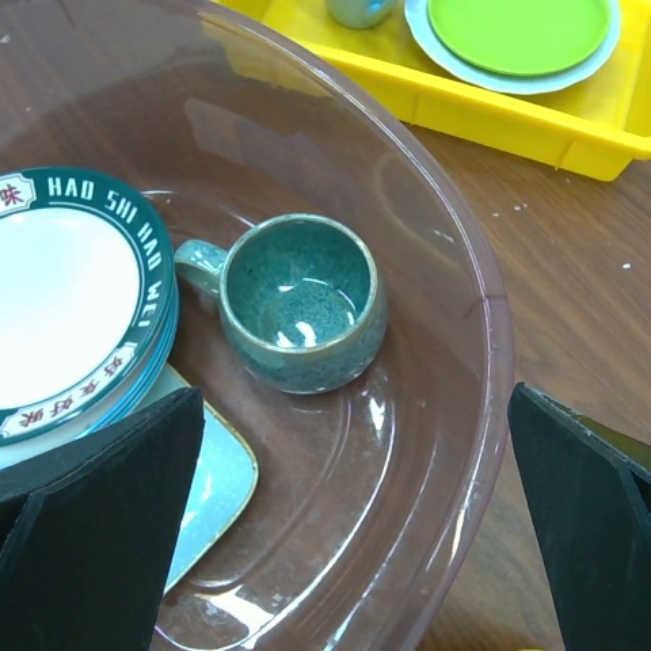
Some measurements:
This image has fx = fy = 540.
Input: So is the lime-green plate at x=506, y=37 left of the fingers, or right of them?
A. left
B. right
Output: B.
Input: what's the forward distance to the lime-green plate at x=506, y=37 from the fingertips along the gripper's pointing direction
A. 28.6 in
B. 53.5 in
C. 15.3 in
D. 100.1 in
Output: C.
